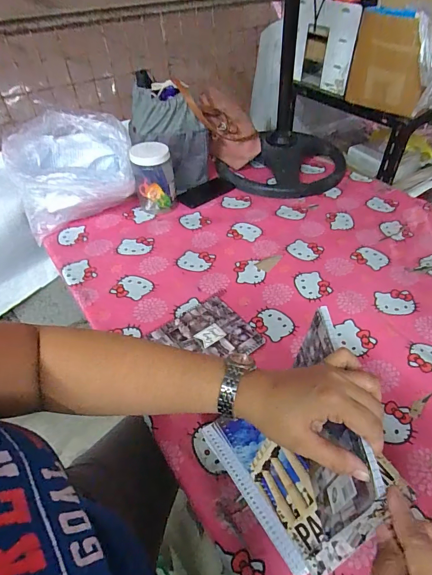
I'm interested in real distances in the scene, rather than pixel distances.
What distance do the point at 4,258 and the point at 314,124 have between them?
1.23 m

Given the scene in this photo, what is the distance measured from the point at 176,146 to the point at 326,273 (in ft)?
1.67

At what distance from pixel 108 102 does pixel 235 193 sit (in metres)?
0.39

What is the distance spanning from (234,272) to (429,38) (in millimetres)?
714

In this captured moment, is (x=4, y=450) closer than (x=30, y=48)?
Yes

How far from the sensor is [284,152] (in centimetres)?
113.8

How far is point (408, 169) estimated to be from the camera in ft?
4.05

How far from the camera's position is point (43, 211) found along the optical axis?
0.91 m

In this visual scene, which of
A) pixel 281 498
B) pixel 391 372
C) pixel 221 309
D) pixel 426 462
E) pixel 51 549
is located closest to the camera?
pixel 51 549

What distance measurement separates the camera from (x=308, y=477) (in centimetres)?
39.0

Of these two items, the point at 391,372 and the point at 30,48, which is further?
the point at 30,48

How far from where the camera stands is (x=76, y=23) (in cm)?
86.6

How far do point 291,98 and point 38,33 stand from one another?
0.70m

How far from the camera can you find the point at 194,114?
38.15 inches

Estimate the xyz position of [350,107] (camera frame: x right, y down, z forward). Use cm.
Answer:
(40.1, -52.3, 105.6)

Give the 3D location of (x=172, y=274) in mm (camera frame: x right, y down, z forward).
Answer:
(-92, -25, 811)

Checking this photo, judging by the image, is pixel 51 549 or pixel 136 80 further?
pixel 136 80

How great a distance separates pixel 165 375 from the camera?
0.33m

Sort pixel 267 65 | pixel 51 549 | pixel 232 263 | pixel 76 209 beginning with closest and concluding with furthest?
pixel 51 549
pixel 232 263
pixel 76 209
pixel 267 65

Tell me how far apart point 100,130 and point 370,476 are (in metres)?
0.95

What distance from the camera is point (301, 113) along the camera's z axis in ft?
4.59

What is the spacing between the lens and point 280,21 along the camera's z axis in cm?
107.1

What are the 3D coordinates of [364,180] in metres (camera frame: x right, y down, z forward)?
(0.456, -0.322, 1.078)
